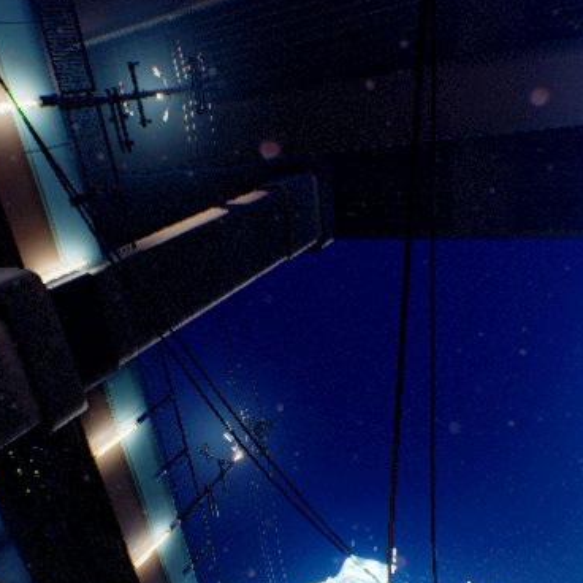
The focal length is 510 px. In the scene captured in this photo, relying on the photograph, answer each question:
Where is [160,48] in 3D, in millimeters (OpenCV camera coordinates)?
(-7097, -12386, 28155)

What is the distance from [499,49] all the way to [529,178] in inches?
191

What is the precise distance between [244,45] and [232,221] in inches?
424

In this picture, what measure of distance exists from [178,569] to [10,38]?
18.5 meters

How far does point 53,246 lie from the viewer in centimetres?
1360

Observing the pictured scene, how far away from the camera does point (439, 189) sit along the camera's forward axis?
79.0 feet

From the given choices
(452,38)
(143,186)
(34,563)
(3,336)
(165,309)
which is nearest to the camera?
(3,336)

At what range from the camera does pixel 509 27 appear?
20.7 m

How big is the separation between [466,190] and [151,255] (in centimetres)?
1406

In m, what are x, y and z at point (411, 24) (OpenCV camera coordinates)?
(4.41, -10.14, 22.50)

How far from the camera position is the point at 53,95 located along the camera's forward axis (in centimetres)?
1352

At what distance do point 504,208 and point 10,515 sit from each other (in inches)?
913

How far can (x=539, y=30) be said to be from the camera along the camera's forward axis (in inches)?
810

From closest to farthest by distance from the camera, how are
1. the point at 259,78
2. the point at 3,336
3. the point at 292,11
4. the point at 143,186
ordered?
the point at 3,336 < the point at 292,11 < the point at 259,78 < the point at 143,186

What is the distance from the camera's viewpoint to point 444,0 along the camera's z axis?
21.7 m

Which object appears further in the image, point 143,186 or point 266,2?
point 143,186

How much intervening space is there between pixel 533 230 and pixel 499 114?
202 inches

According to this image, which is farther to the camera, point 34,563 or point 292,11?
point 292,11

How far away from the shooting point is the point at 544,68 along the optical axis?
19551 mm

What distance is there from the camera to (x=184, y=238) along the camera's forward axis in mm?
17363

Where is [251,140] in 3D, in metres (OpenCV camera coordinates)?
(-2.17, -6.98, 25.69)

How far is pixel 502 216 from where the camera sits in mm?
23019

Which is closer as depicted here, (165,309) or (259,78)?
(165,309)
